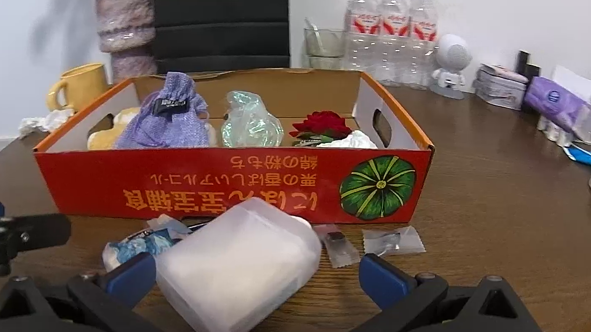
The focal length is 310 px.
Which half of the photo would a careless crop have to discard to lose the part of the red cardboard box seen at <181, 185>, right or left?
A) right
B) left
B) left

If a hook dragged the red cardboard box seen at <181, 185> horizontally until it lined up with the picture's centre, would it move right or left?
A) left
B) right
B) right

